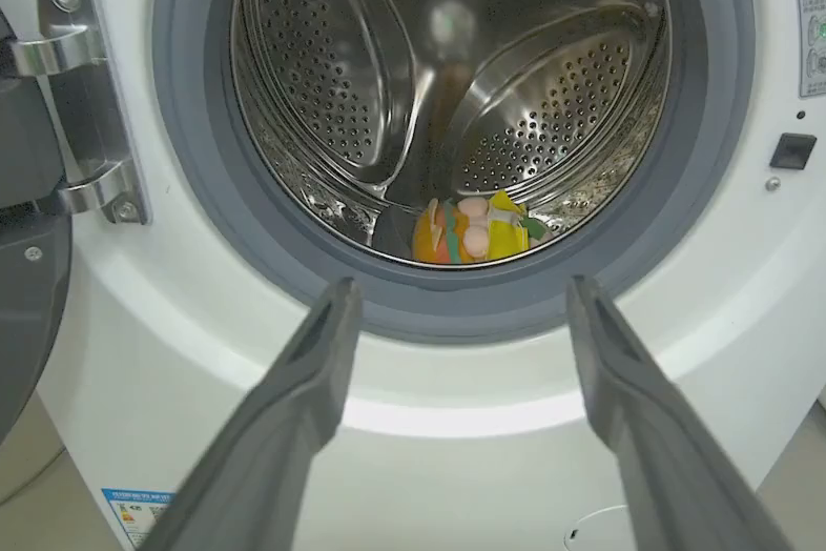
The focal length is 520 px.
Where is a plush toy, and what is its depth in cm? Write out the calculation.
Position in the image: (475, 229)
Opposite edges: (414, 235), (540, 221)
Span in the image = √((540 − 414)² + (235 − 221)²) = 127 px
Physical span ≈ 14.3 cm
Depth = focal length × physical span / span in the image = 520 × 14.3 / 127 = 58.6 cm
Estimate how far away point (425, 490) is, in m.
0.460
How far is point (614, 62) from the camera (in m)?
0.642
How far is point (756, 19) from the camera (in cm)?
27.6
